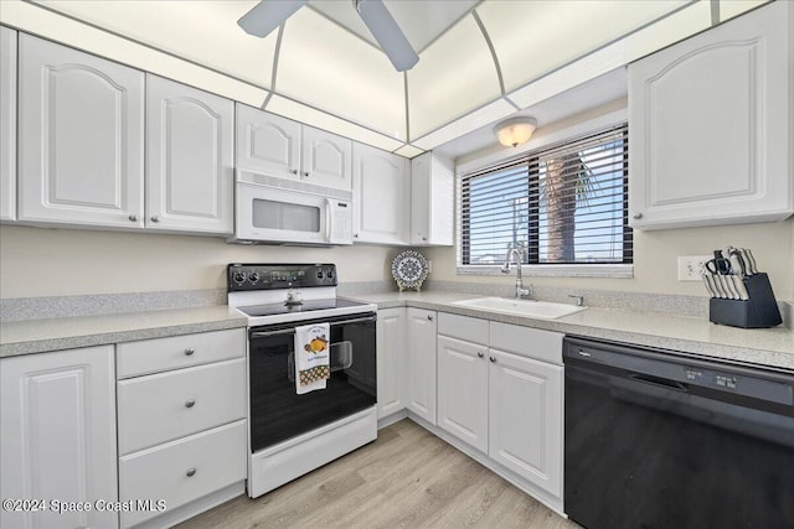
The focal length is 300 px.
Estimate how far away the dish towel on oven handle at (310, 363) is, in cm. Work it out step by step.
Edges: (311, 324), (311, 391)
True span ≈ 37.4 cm
Apparent span = 391 - 324 = 67 px
Depth = focal length × true span / apparent span = 300 × 37.4 / 67 = 167.5 cm
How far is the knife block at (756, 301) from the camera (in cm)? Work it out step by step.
Edges: (708, 310), (780, 311)
True span ≈ 27.7 cm
Apparent span = √((780 - 708)² + (311 - 310)²) = 72 px
Depth = focal length × true span / apparent span = 300 × 27.7 / 72 = 115.4 cm
